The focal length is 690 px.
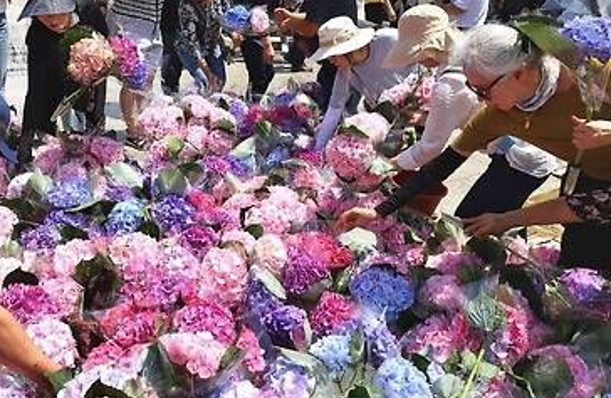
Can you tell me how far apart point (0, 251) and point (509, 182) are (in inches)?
75.8

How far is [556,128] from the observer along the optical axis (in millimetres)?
2299

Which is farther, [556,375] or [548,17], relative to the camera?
[548,17]

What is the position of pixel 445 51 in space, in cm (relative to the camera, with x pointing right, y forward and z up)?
(54, 275, 58)

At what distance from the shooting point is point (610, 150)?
2414 millimetres

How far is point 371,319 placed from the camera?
1.88 meters

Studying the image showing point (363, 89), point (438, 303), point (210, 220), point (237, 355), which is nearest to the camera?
point (237, 355)

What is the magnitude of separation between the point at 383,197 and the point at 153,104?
1294mm

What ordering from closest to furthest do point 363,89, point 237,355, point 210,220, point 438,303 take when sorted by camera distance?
point 237,355
point 438,303
point 210,220
point 363,89

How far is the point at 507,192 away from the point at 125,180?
4.97 feet

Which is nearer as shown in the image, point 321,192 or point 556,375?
point 556,375

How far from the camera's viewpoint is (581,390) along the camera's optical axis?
1674mm

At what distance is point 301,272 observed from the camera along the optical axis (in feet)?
6.65

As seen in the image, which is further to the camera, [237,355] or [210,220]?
[210,220]

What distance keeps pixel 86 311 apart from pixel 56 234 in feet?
1.48

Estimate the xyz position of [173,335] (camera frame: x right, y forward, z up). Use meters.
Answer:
(-0.29, 1.48, -0.30)

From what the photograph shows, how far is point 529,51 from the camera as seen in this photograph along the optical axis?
82.6 inches

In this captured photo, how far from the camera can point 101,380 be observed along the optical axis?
4.32 feet

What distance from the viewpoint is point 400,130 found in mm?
2965

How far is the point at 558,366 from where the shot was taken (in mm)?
1706

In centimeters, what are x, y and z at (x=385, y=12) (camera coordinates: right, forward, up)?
(100, 890, 238)

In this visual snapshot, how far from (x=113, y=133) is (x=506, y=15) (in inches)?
238

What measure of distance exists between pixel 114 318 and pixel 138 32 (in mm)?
2712
